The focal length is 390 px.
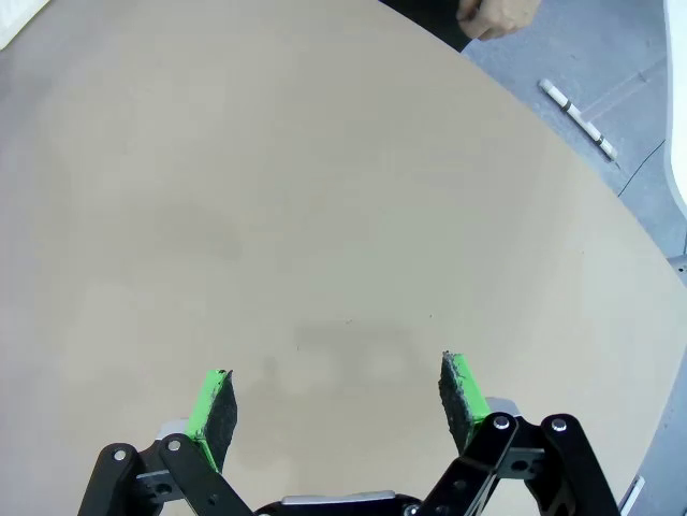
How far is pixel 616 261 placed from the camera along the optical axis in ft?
1.037

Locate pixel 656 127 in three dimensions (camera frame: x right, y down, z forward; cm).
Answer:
(187.5, -82.6, 166.0)

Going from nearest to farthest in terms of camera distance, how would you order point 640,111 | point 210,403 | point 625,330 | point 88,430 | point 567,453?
1. point 567,453
2. point 210,403
3. point 88,430
4. point 625,330
5. point 640,111

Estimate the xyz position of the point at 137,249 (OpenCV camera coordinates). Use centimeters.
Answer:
(-14.4, -1.1, 24.4)

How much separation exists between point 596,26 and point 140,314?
2717 mm

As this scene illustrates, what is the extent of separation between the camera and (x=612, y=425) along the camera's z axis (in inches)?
11.51

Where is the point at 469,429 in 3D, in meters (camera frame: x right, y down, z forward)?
(0.037, 0.048, 0.102)

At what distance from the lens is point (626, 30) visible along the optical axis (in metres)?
1.787

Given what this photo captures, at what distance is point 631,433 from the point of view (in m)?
0.296

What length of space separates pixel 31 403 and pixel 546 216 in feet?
1.484

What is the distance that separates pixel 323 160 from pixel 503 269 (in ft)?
0.538

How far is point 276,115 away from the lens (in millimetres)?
274

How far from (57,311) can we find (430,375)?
11.03 inches

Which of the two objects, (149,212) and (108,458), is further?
(149,212)

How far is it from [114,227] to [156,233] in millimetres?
34

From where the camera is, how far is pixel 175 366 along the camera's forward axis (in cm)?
23.9

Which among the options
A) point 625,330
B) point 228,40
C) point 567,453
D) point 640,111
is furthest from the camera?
point 640,111

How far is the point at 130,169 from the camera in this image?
0.819 ft

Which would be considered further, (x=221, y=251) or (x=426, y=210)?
(x=426, y=210)

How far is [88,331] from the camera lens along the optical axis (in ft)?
0.754

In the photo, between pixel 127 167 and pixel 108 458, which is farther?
pixel 127 167

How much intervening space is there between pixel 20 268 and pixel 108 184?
100mm

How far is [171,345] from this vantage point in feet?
0.788
